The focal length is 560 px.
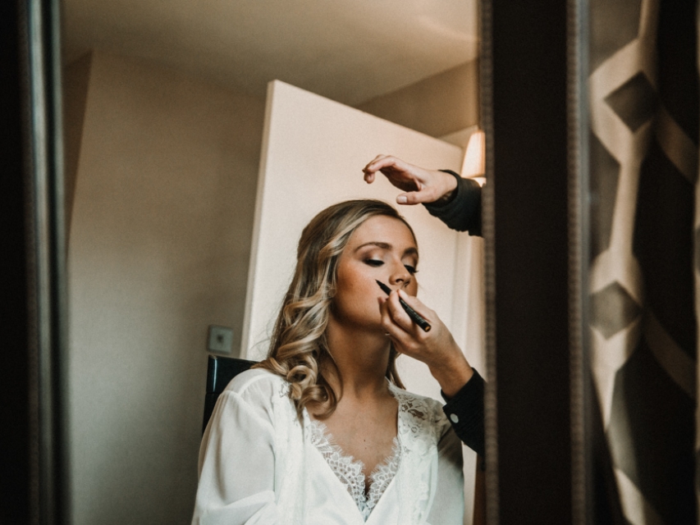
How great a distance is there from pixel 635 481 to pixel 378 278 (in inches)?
15.8

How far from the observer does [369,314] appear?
2.36 ft

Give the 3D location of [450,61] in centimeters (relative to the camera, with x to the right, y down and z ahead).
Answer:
(19, -38, 106)

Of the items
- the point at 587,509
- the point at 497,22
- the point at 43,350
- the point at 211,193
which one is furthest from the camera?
the point at 211,193

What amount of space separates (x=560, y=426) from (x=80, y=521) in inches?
25.7

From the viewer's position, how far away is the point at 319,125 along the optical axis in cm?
108

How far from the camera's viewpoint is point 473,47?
0.96 m

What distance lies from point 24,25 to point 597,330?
574mm

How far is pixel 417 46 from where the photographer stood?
1045 mm

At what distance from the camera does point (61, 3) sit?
559mm

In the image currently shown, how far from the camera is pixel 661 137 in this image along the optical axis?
381 millimetres

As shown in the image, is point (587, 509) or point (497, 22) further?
point (497, 22)

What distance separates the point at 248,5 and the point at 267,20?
0.16ft

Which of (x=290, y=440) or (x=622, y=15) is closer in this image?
(x=622, y=15)

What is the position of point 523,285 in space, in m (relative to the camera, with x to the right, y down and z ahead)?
(0.11, 0.01, 0.37)

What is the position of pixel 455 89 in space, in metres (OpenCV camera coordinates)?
(0.19, -0.32, 1.02)

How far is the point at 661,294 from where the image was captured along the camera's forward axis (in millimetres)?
374

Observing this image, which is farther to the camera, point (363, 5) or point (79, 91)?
point (363, 5)

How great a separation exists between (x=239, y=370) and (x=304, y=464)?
0.26 metres

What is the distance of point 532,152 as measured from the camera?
372 millimetres

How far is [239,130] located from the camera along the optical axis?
1.06 m

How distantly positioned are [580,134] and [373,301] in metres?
0.39

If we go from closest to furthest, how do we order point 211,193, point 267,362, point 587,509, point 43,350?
point 587,509 < point 43,350 < point 267,362 < point 211,193
